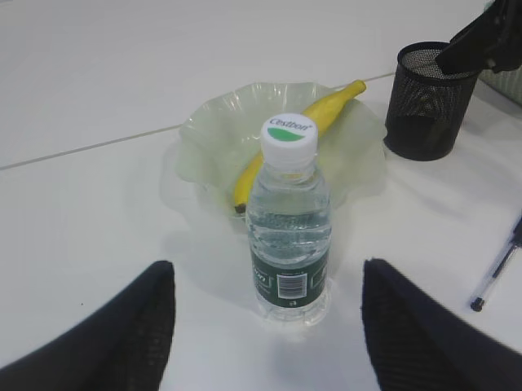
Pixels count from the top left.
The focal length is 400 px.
If the bottle located at [289, 227] were put where the banana is and the banana where the bottle located at [289, 227] is, would the banana be moving toward the camera? Answer: yes
If they were exactly equal in size, which would fill more of the frame: the banana or the bottle located at [289, 227]? Answer: the bottle
